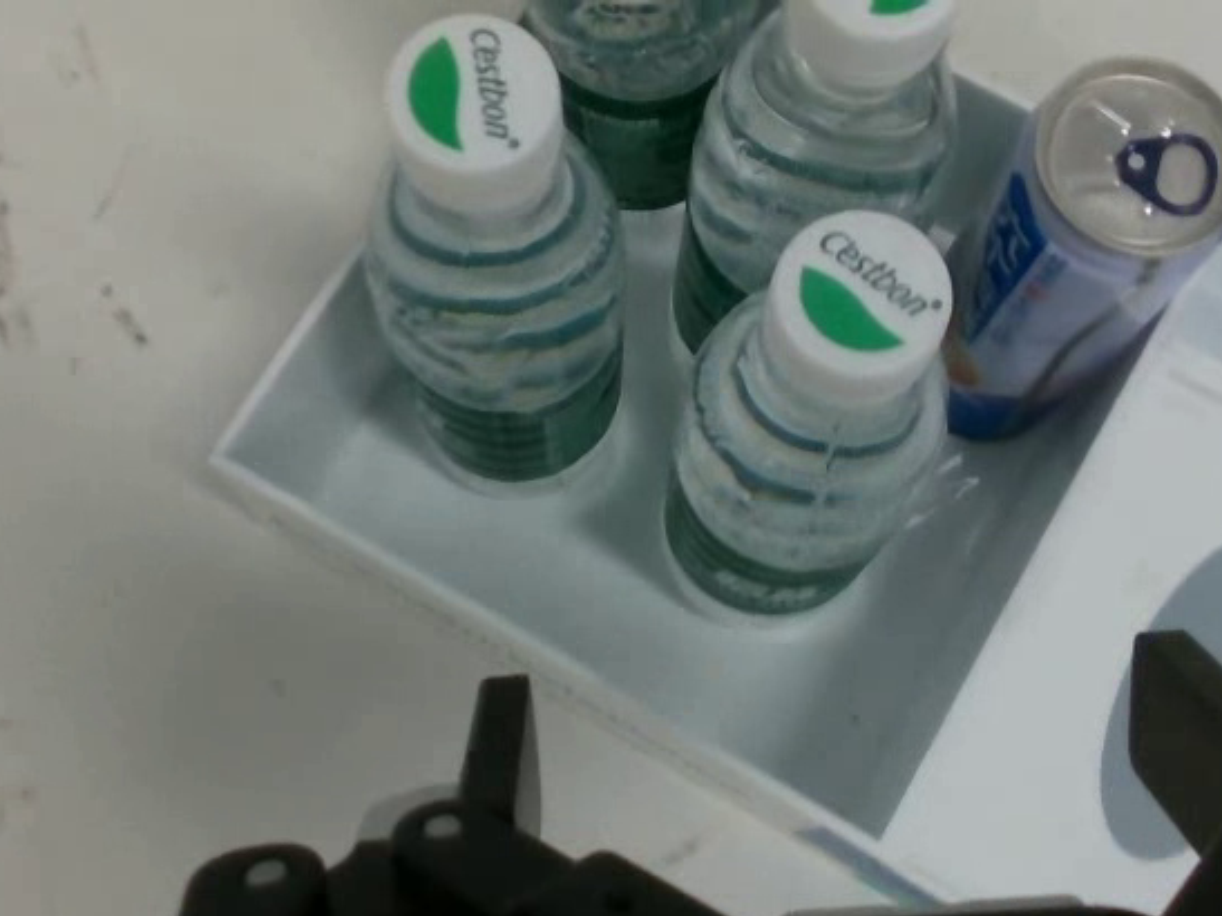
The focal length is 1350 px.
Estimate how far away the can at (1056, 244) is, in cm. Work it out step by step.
Physical size ≈ 4.6 cm
Opposite edges: (994, 207), (1163, 307)
Size in pixels = √((1163 - 994)² + (307 - 207)²) = 196 px
Distance from the camera = focal length · physical size / size in pixels = 1350 · 4.6 / 196 = 31.7 cm
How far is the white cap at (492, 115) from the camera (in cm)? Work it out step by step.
Physical size ≈ 3.0 cm
Opposite edges: (389, 115), (561, 115)
Size in pixels = 561 - 389 = 172 px
Distance from the camera = focal length · physical size / size in pixels = 1350 · 3.0 / 172 = 23.5 cm
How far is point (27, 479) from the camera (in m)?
0.413
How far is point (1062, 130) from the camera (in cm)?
30.3
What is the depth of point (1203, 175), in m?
0.300
